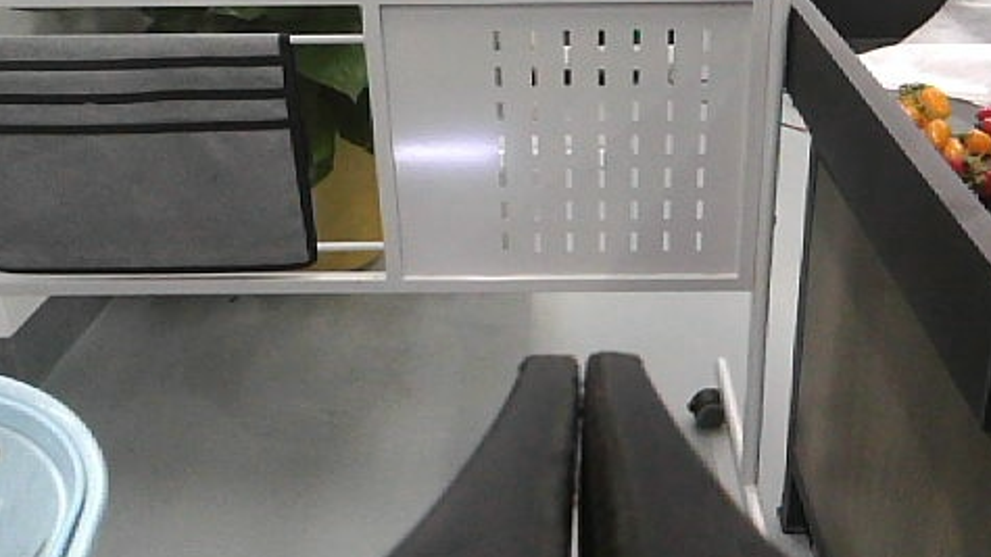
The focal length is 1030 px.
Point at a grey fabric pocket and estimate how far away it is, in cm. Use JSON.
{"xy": [128, 153], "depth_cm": 121.9}
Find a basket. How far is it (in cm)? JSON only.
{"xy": [11, 470], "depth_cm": 38.7}
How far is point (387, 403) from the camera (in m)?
1.782
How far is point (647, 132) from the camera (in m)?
1.226
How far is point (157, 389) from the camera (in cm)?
185.1
